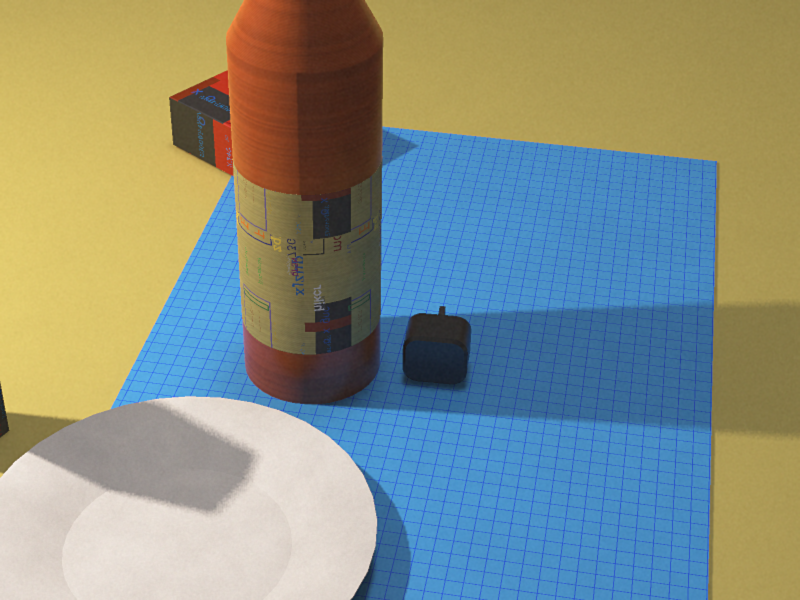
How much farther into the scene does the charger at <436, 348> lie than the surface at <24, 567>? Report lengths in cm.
13.0

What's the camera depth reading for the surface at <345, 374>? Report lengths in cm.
93.6

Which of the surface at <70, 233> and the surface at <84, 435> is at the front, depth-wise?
surface at <84, 435>

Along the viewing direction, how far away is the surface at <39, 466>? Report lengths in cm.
86.8

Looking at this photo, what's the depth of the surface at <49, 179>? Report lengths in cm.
115.6

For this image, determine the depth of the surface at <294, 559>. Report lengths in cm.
82.8

